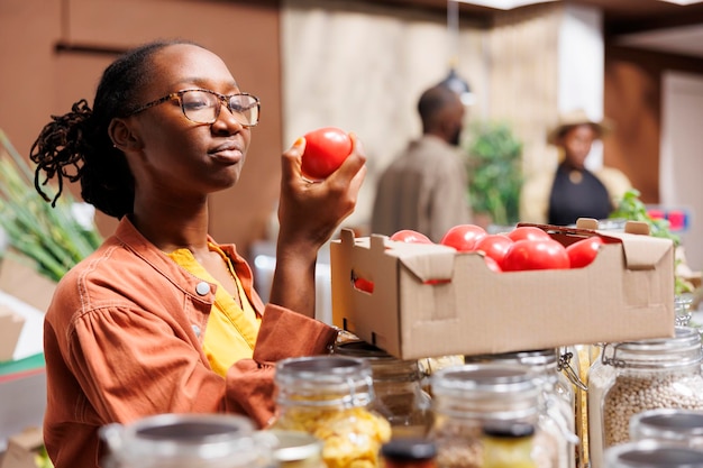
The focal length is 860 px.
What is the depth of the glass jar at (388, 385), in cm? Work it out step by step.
Opposite edges: (353, 339), (423, 436)
Actual span ≈ 13.8 cm
Span in the image = sqrt((423 - 353)^2 + (436 - 339)^2) = 120 px
Distance from the camera = focal length * actual span / span in the image = 860 * 13.8 / 120 = 98.9 cm
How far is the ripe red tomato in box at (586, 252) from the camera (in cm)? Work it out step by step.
Opposite edges: (567, 254), (603, 244)
Actual span ≈ 4.6 cm
Span in the image = sqrt((603 - 567)^2 + (254 - 244)^2) = 37 px
Distance from the camera = focal length * actual span / span in the image = 860 * 4.6 / 37 = 106.9 cm
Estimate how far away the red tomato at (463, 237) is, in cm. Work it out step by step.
Opposite edges: (444, 235), (486, 235)
Actual span ≈ 5.8 cm
Span in the image = 486 - 444 = 42 px
Distance from the camera = focal length * actual span / span in the image = 860 * 5.8 / 42 = 118.8 cm
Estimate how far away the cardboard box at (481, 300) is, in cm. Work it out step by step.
Opposite edges: (331, 293), (673, 291)
Actual span ≈ 38.7 cm
Span in the image = sqrt((673 - 331)^2 + (293 - 291)^2) = 342 px
Distance from the camera = focal length * actual span / span in the image = 860 * 38.7 / 342 = 97.3 cm
